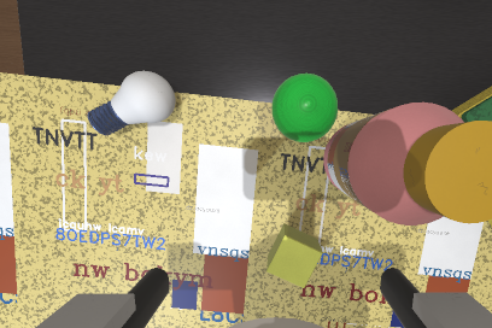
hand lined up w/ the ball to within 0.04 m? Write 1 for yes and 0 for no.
0
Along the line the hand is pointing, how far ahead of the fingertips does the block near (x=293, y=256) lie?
0.032 m more.
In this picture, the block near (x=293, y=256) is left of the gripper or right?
I'd say right.
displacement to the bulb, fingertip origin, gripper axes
0.080 m left, 0.090 m up and 0.036 m forward, relative to the hand.
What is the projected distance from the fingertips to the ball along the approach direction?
I'd say 0.024 m.
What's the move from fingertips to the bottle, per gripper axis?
0.044 m right, 0.064 m up and 0.045 m back.
